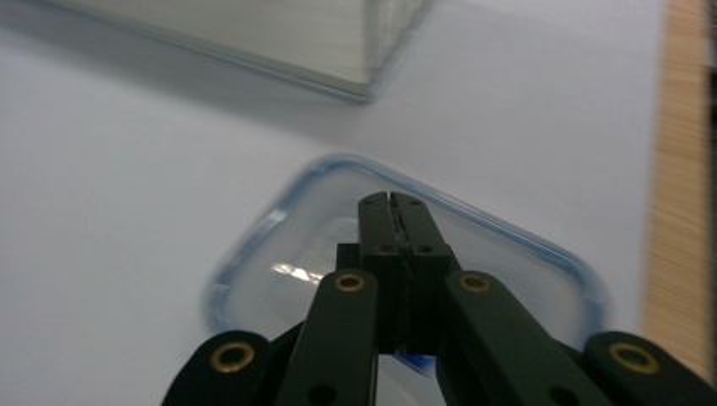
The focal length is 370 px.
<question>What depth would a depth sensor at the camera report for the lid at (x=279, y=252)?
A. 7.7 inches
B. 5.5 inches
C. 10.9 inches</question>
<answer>A</answer>
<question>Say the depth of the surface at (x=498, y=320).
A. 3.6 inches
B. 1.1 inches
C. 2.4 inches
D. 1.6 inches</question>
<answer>C</answer>
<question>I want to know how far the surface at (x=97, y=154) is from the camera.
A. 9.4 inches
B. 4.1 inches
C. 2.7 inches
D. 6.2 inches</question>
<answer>A</answer>
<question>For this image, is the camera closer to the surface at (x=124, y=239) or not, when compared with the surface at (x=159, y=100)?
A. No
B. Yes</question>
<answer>B</answer>
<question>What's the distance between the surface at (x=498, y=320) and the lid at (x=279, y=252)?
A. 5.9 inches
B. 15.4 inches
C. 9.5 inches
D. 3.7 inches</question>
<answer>A</answer>
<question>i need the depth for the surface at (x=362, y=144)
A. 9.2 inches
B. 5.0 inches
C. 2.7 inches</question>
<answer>A</answer>
